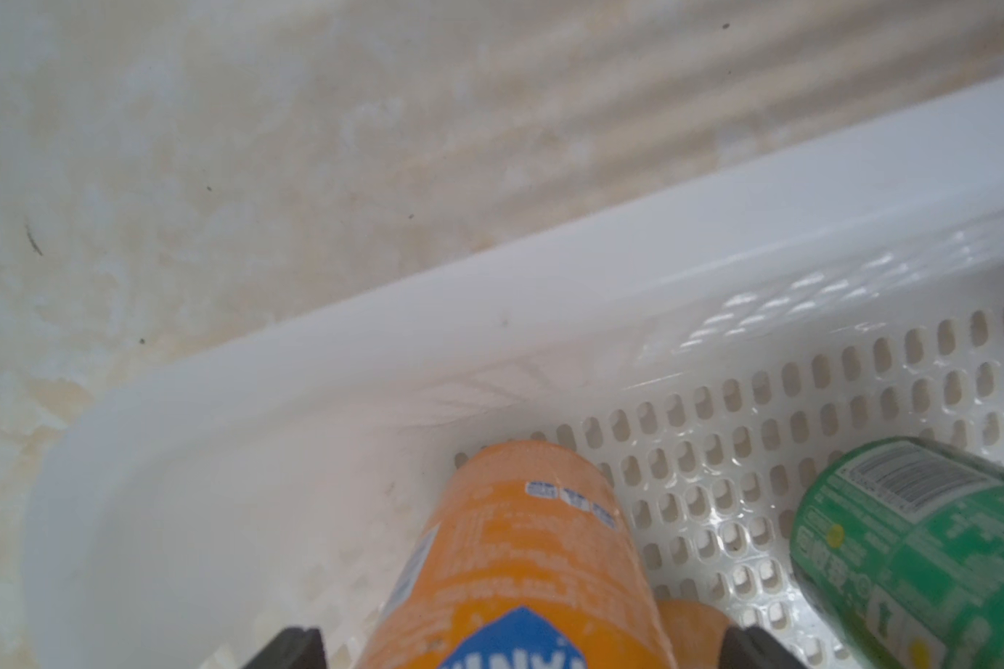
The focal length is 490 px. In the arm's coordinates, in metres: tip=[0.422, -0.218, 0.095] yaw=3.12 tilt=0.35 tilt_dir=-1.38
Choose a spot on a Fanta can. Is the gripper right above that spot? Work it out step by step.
Fanta can: pixel (517, 567)
Going straight down, the gripper lands at: (521, 482)
Error right in the picture ≈ 0.003 m
Error up in the picture ≈ 0.018 m (as if seen from straight overhead; perspective puts the point's pixel below the landing spot)
Picture right, in the arm's axes = (cos(yaw), sin(yaw)) = (cos(3.12), sin(3.12)) = (-1.000, 0.022)
Picture up, in the arm's axes = (-sin(yaw), cos(yaw)) = (-0.022, -1.000)
Move = error right * picture right + error up * picture up = 0.003 * (-1.000, 0.022) + 0.018 * (-0.022, -1.000) = (-0.003, -0.018) m
Target = tip + move = (0.422, -0.218) + (-0.003, -0.018) = (0.419, -0.236) m
Length of the move = sqrt((-0.003)^2 + (-0.018)^2) = 0.018 m
Lined up (within 0.02 m)? 0.018 < 0.02, so yes
